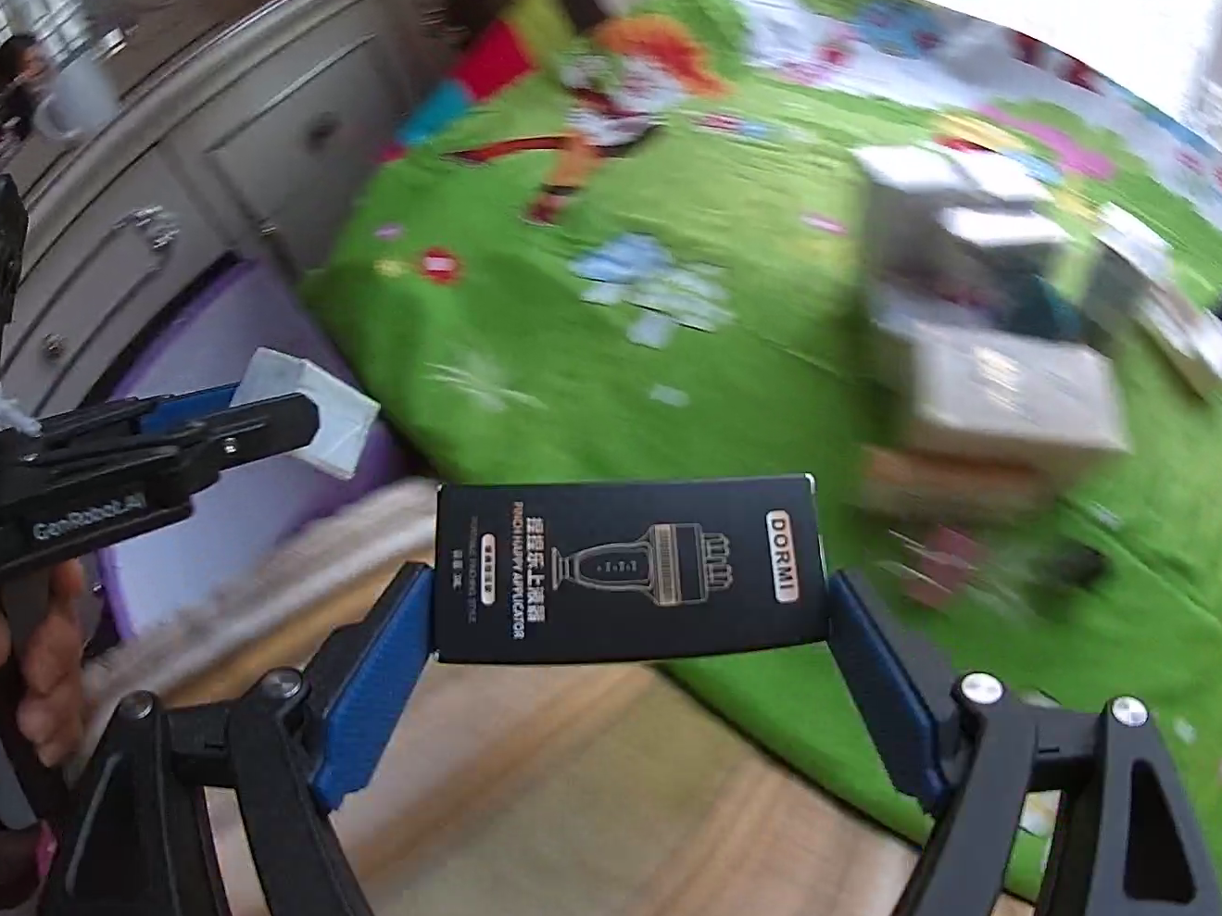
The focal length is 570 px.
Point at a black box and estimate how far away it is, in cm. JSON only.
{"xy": [612, 571], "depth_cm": 11.0}
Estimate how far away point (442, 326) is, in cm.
31.6
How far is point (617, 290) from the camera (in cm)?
32.0
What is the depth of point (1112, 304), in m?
0.217
